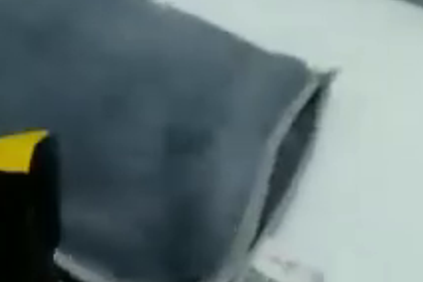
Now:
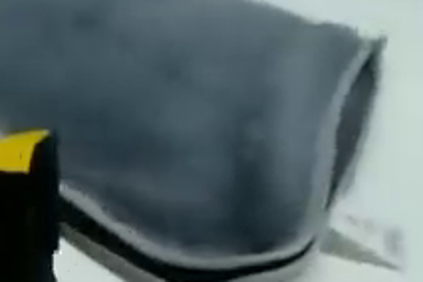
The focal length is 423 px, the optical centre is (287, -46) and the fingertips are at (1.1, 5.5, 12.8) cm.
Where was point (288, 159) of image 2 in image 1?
[228, 192]
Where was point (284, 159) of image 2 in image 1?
[224, 192]
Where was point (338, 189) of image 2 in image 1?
[265, 229]
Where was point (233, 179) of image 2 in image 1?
[170, 210]
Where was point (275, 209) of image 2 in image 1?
[209, 243]
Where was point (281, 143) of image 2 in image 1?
[222, 175]
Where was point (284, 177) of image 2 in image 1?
[221, 211]
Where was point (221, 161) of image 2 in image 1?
[161, 191]
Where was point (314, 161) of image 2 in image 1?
[248, 198]
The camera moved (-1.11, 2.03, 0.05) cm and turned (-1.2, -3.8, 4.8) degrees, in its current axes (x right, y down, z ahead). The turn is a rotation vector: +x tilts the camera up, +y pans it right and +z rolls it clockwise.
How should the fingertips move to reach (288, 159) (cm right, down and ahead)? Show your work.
Match in image 1: (228, 192)
Lens distortion: too large to triangulate
Depth by eye ≈ 19.6 cm
Right of the camera ≈ 0.1 cm
Down from the camera ≈ 10.4 cm
From the fingertips = (right, down, depth) − fingertips = (0.1, 10.4, 19.6) − (1.1, 5.5, 12.8) = (-1.0, 4.9, 6.8) cm
Would the fingertips close on that exact spot? no
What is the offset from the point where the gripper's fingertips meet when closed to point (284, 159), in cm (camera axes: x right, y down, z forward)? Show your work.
Match in image 1: (224, 192)
Lens distortion: too large to triangulate
Depth by eye ≈ 19.6 cm
Right of the camera ≈ -0.1 cm
Down from the camera ≈ 10.4 cm
From the fingertips = (right, down, depth) − fingertips = (-0.1, 10.4, 19.6) − (1.1, 5.5, 12.8) = (-1.2, 4.9, 6.8) cm
Would the fingertips close on that exact spot? no
